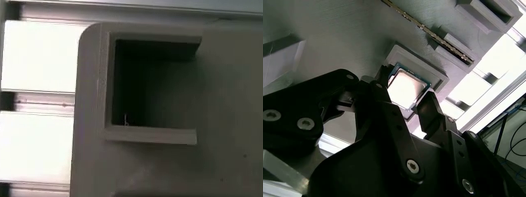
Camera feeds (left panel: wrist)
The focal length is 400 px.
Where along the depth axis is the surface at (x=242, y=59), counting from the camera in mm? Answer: Depth: 165 mm.
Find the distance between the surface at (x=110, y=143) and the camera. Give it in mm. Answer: It's roughly 166 mm from the lens.
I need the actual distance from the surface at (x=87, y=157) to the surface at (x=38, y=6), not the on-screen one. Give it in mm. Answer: The distance is about 71 mm.
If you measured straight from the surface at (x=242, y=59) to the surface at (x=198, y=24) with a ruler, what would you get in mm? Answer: Best guess: 26 mm.
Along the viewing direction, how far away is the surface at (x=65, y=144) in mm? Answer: It's roughly 173 mm from the lens.
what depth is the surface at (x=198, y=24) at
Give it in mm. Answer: I'd say 175 mm.
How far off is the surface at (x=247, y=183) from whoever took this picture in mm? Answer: Roughly 162 mm from the viewpoint.
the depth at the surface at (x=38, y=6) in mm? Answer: I'd say 180 mm.
